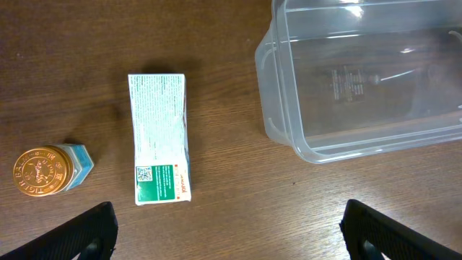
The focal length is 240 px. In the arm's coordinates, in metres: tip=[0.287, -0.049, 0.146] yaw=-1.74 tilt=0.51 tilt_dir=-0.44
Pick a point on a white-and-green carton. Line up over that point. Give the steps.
White-and-green carton: pixel (157, 89)
Where the gripper would land: (208, 166)
Gap right in the image ≈ -0.049 m
Gap up in the image ≈ 0.074 m
Image right, in the arm's axes = (cos(yaw), sin(yaw)) = (cos(-1.74), sin(-1.74)) = (-0.168, -0.986)
Image up, in the arm's axes = (-sin(yaw), cos(yaw)) = (0.986, -0.168)
Move = gap right * image right + gap up * image up = -0.049 * (-0.168, -0.986) + 0.074 * (0.986, -0.168) = (0.081, 0.036) m
New position = tip + move = (0.287, -0.049) + (0.081, 0.036) = (0.368, -0.013) m
Distance to move = sqrt(0.081^2 + 0.036^2) = 0.089 m
Already lined up (within 0.02 m)? 0.089 >= 0.02, so no
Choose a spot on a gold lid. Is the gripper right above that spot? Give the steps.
Gold lid: pixel (42, 172)
Where the gripper would land: (208, 166)
Gap right in the image ≈ -0.131 m
Gap up in the image ≈ 0.002 m
Image right, in the arm's axes = (cos(yaw), sin(yaw)) = (cos(-1.74), sin(-1.74)) = (-0.168, -0.986)
Image up, in the arm's axes = (-sin(yaw), cos(yaw)) = (0.986, -0.168)
Move = gap right * image right + gap up * image up = -0.131 * (-0.168, -0.986) + 0.002 * (0.986, -0.168) = (0.024, 0.129) m
New position = tip + move = (0.287, -0.049) + (0.024, 0.129) = (0.311, 0.080) m
Distance to move = sqrt(0.024^2 + 0.129^2) = 0.131 m
Lined up (within 0.02 m)? 0.131 >= 0.02, so no
